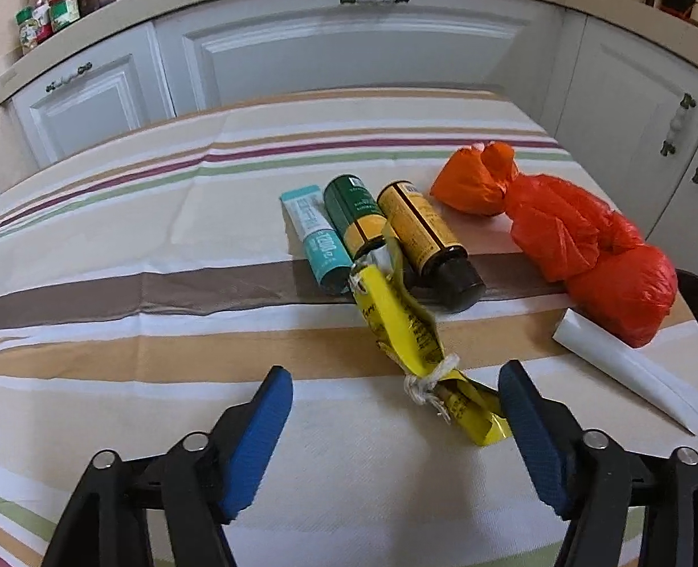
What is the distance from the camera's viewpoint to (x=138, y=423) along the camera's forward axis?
0.119 meters

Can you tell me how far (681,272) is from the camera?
0.227 meters

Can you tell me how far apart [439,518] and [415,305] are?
0.246 feet

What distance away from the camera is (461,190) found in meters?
0.166

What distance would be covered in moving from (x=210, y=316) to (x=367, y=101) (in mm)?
252

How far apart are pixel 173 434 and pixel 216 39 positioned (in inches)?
24.52

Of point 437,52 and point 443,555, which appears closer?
point 443,555

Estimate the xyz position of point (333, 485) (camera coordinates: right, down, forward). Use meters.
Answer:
(-0.007, 0.068, 0.104)

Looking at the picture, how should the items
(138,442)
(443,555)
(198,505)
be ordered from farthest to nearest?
(138,442)
(443,555)
(198,505)

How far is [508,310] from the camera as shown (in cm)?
14.3

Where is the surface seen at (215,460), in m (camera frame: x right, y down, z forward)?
(-0.034, 0.043, 0.073)

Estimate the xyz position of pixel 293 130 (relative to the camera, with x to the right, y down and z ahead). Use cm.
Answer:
(-4.8, -12.4, 26.4)

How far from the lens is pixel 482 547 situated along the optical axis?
0.085 metres

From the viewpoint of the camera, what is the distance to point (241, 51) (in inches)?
19.70

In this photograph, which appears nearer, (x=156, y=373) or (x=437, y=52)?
(x=156, y=373)

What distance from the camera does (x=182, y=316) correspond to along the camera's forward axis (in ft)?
0.501

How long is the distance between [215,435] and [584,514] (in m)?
0.088

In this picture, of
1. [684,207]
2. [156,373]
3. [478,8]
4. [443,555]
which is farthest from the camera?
[478,8]

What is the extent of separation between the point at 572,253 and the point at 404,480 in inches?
4.50

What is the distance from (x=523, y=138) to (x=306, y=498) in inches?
11.49

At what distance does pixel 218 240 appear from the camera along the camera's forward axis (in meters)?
0.184

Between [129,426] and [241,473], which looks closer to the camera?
[241,473]

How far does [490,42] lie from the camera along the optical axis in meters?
0.532
